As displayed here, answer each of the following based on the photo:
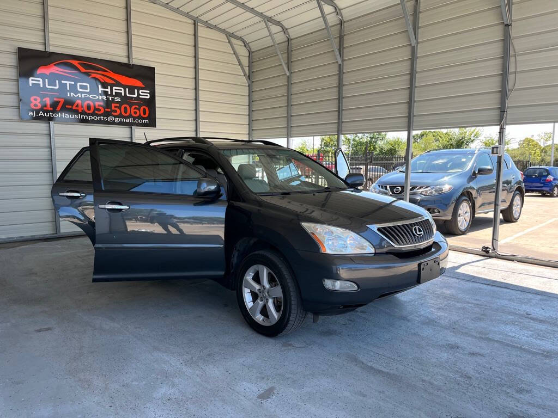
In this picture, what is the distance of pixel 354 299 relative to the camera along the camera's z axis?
2.88m

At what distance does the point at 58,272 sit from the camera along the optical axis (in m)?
5.28

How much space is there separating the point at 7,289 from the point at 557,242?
8.28 metres

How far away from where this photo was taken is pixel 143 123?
8.66m

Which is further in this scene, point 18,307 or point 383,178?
point 383,178

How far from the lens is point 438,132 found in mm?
31734

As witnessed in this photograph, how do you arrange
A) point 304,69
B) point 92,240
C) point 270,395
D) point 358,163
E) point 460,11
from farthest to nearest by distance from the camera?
point 358,163
point 304,69
point 460,11
point 92,240
point 270,395

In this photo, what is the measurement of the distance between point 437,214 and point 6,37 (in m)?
8.04

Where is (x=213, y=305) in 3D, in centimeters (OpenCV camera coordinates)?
(-64, 95, 404)

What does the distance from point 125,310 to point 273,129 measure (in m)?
6.82

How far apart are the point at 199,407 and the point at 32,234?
261 inches

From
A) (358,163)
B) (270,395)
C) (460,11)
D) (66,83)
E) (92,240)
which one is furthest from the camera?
(358,163)

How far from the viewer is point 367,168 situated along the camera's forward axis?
10641 mm

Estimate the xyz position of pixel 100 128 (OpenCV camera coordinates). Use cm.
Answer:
(-355, -160, 813)

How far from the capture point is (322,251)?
288 cm

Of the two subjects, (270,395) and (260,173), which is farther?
(260,173)

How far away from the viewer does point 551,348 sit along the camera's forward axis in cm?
315

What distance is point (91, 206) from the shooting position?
3.70 metres

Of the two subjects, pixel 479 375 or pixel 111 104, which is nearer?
pixel 479 375

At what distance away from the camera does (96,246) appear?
11.2 ft

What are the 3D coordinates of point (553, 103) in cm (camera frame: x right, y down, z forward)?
(365, -141, 544)

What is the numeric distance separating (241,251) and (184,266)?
51 centimetres

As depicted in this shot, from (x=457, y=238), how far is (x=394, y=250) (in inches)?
194
